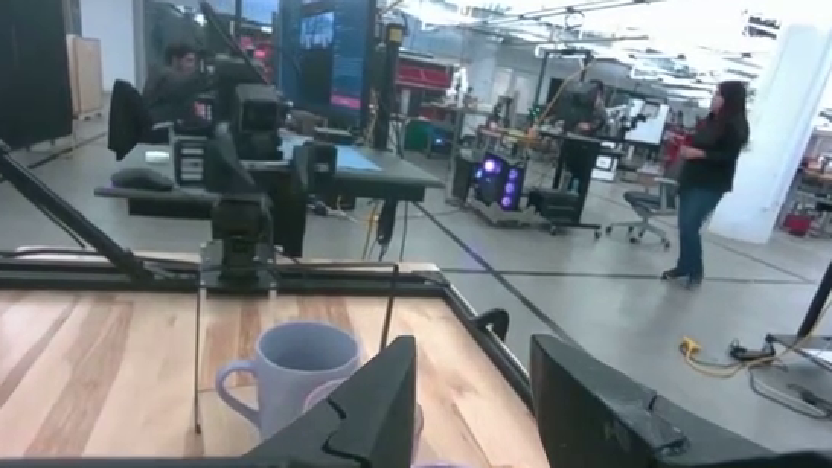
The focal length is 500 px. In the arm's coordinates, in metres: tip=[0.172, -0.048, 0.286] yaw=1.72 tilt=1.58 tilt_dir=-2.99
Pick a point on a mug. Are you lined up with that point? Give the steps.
Mug: at (307, 351)
Where the gripper would land if lowered vertically: below the picture
Offset right in the picture ≈ -0.083 m
Offset up in the picture ≈ 0.310 m
Picture right, in the arm's axes = (cos(yaw), sin(yaw)) = (cos(1.72), sin(1.72)) = (-0.149, 0.989)
Picture up, in the arm's axes = (-sin(yaw), cos(yaw)) = (-0.989, -0.149)
Move = offset right · picture right + offset up · picture up = -0.083 · (-0.149, 0.989) + 0.310 · (-0.989, -0.149) = (-0.294, -0.128) m
New position = tip + move = (0.172, -0.048) + (-0.294, -0.128) = (-0.122, -0.176) m
Length of the move = √((-0.294)² + (-0.128)²) = 0.321 m
Lined up (within 0.02 m)? 0.321 ≥ 0.02, so no
